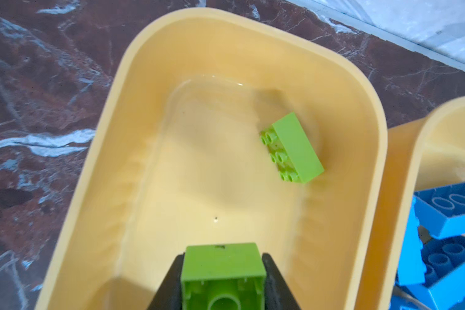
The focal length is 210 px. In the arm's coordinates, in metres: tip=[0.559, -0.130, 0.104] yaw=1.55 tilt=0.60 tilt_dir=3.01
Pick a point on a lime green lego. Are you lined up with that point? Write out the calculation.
Lime green lego: pixel (222, 285)
Where the gripper would land if it went straight down: (222, 269)
Error right in the picture ≈ -0.002 m
Error up in the picture ≈ 0.003 m
Picture right, in the arm's axes = (cos(yaw), sin(yaw)) = (cos(1.55), sin(1.55)) = (0.021, 1.000)
Picture up, in the arm's axes = (-sin(yaw), cos(yaw)) = (-1.000, 0.021)
Move = error right · picture right + error up · picture up = -0.002 · (0.021, 1.000) + 0.003 · (-1.000, 0.021) = (-0.003, -0.002) m
New position = tip + move = (0.559, -0.130) + (-0.003, -0.002) = (0.556, -0.132) m
Length of the move = √((-0.003)² + (-0.002)²) = 0.004 m
Lined up (within 0.02 m)? 0.004 < 0.02, so yes
